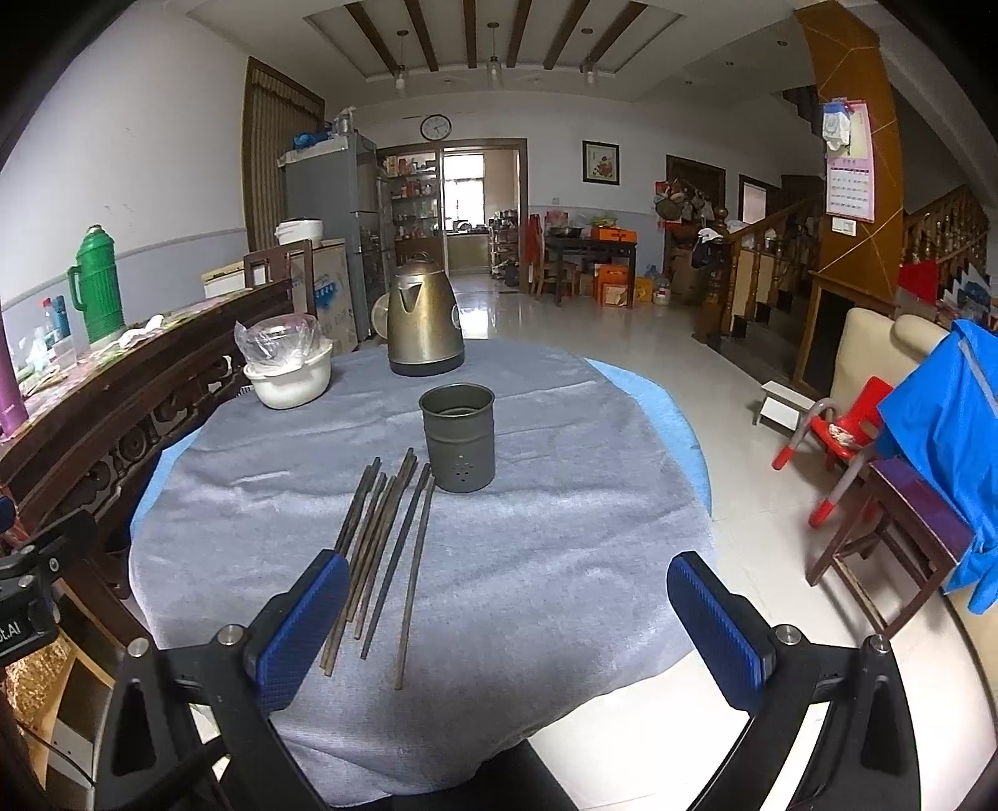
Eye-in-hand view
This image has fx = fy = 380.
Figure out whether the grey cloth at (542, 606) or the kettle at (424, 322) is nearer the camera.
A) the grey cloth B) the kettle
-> A
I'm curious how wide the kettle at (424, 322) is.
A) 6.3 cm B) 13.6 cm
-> B
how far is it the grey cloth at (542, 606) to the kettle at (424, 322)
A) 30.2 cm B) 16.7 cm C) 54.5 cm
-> C
